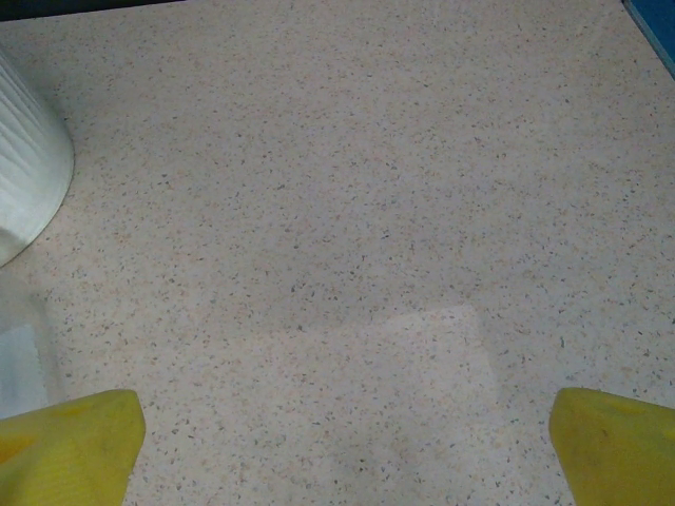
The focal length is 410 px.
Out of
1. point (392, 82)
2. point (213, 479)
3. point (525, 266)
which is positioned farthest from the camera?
point (392, 82)

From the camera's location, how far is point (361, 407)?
0.283 metres

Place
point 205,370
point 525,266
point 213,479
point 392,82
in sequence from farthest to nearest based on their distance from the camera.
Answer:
point 392,82
point 525,266
point 205,370
point 213,479

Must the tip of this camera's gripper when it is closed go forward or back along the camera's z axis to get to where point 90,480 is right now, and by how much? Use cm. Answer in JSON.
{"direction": "back", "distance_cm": 1.8}

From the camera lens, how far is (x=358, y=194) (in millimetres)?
358

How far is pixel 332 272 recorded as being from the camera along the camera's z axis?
1.073 feet

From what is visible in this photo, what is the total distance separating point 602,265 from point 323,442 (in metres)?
0.252

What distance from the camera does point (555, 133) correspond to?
1.245 feet

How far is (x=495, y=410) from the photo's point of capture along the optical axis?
0.917ft

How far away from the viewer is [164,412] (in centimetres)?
28.6

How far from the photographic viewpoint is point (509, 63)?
419 mm

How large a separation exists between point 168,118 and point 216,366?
251 millimetres

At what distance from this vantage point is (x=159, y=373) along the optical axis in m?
0.297

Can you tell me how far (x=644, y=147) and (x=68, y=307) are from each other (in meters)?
0.512

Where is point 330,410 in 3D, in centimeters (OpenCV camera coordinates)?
(-0.6, 10.6, 28.3)

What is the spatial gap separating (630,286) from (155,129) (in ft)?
1.427

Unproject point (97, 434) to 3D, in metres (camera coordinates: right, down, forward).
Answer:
(-0.046, 0.034, 0.077)

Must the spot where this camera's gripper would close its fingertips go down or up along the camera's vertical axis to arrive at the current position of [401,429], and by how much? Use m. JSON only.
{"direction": "down", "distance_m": 0.081}

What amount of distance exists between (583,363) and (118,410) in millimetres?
305

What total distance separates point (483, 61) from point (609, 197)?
7.34 inches

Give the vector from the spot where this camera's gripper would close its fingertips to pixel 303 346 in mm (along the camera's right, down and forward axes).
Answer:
(-28, 31, 210)

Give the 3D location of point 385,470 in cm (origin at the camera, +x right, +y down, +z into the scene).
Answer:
(3.0, 13.9, 26.6)

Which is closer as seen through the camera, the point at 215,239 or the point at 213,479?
the point at 213,479

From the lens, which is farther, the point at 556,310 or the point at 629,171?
the point at 629,171

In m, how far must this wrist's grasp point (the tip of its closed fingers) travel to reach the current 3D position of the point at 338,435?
0.202

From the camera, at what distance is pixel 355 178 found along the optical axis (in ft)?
1.197

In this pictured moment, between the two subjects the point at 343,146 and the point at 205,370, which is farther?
the point at 343,146
